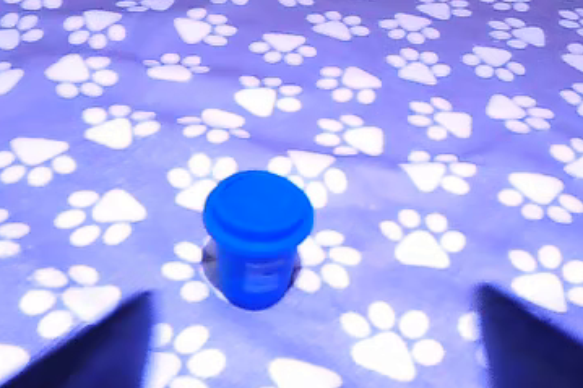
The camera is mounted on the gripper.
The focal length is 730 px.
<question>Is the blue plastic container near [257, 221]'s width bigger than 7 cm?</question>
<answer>nope</answer>
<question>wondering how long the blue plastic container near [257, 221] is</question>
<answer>4.5 cm</answer>
